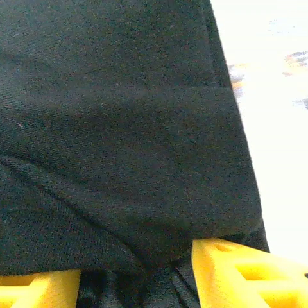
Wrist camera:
The distance from the camera to the black fabric at 88,128 is 7.0 cm.
Lining up the fingers on the black fabric at 88,128 means moving them 1.4 cm left and 4.9 cm up.
